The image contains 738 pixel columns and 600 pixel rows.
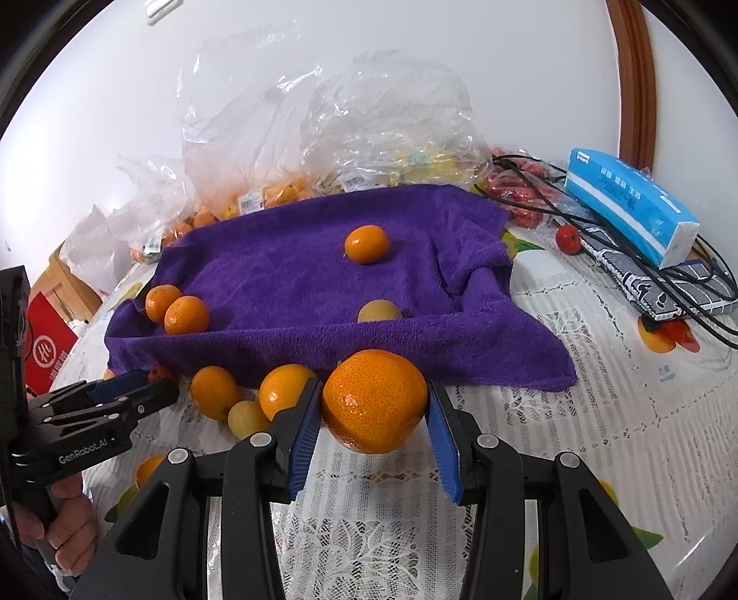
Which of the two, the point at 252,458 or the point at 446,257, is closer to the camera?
the point at 252,458

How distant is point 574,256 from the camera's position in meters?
0.209

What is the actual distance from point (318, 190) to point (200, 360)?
0.240 meters

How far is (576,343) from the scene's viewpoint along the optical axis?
0.481ft

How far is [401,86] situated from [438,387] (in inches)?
9.97

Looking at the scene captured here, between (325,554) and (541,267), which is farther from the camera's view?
(541,267)

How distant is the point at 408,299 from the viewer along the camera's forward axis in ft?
0.623

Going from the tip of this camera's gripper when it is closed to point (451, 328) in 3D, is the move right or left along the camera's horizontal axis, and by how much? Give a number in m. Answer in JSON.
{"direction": "right", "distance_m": 0.035}

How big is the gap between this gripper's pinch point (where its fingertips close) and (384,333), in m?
0.028

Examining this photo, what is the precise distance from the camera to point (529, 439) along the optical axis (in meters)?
0.115

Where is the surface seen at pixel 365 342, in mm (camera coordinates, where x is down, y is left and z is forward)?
(14, 4, 138)

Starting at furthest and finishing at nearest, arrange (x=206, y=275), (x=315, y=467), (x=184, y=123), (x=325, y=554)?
(x=206, y=275) > (x=184, y=123) > (x=315, y=467) > (x=325, y=554)

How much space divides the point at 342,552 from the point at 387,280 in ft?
0.594

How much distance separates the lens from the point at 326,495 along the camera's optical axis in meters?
0.113

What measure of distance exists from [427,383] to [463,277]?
0.086 metres

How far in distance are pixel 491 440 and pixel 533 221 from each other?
0.820 feet

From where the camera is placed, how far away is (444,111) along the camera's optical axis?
20.9cm

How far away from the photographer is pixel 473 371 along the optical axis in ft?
0.461

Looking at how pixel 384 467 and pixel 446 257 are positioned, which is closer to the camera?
pixel 384 467

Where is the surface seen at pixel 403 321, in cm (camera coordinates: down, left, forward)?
(0.4, -1.4, 13.5)

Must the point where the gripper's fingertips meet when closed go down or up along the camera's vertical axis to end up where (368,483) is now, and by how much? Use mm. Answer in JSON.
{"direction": "down", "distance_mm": 42}

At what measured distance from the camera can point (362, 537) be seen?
0.316 feet

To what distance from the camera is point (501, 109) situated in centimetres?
32.8

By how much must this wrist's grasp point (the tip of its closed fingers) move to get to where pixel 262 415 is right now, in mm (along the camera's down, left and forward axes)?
(16, 59, 5)

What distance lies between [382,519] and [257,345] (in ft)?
0.362

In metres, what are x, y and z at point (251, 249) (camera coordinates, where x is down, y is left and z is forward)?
(-0.076, 0.144, 0.305)

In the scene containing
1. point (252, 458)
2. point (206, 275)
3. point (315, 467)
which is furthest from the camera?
point (206, 275)
